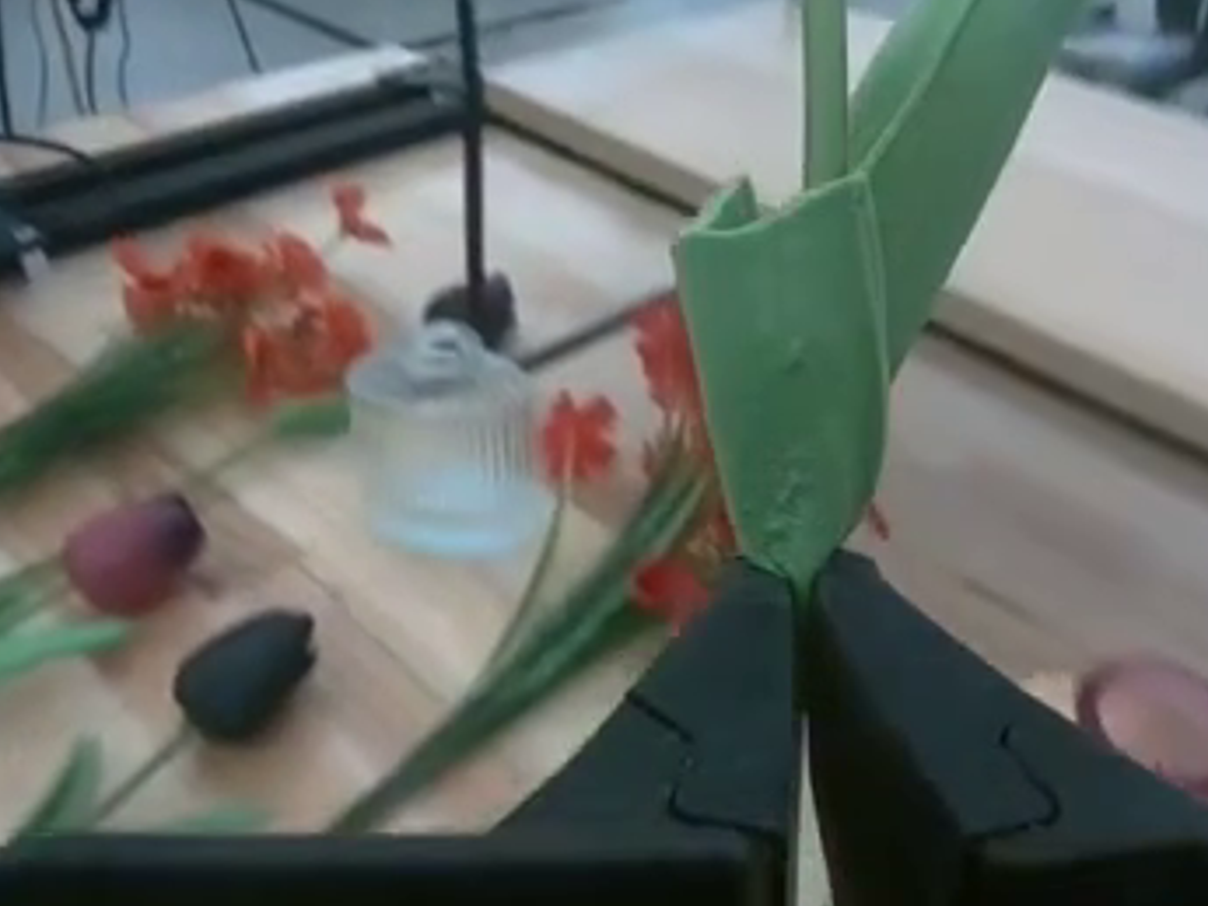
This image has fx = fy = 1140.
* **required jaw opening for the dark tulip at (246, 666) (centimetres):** 3
